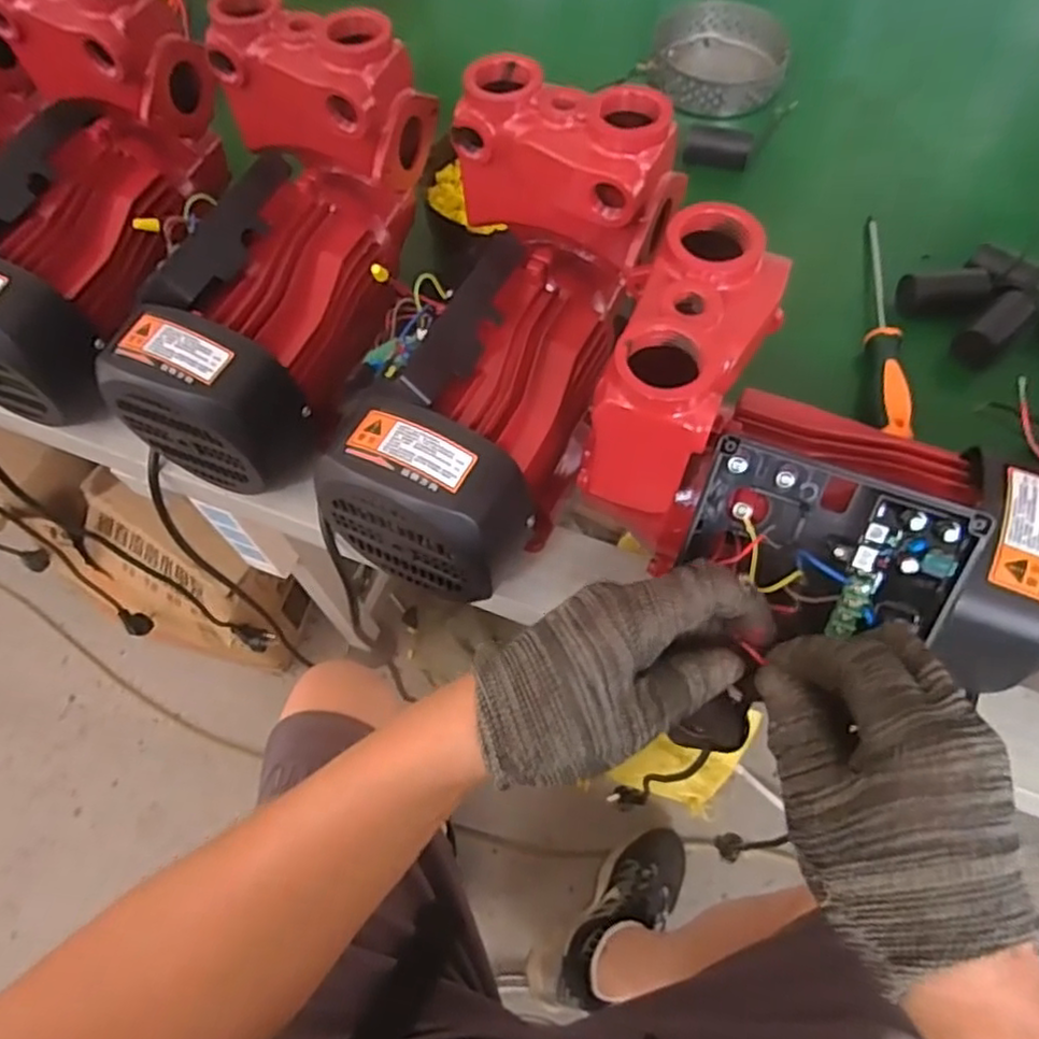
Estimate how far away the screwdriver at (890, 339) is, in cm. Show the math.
Opposite edges: (866, 220), (902, 438)
Physical span across the line of sight ~ 16.9 cm
Apparent span = sqrt((902 - 866)**2 + (438 - 220)**2) = 221 px
Focal length ~ 690 px
Distance = focal length * physical span / apparent span = 690 * 16.9 / 221 = 52.8 cm
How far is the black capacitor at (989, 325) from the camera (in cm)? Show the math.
Opposite edges: (959, 362), (1031, 295)
Physical span across the line of sight ~ 7.5 cm
Apparent span = sqrt((1031 - 959)**2 + (362 - 295)**2) = 98 px
Distance = focal length * physical span / apparent span = 690 * 7.5 / 98 = 52.8 cm
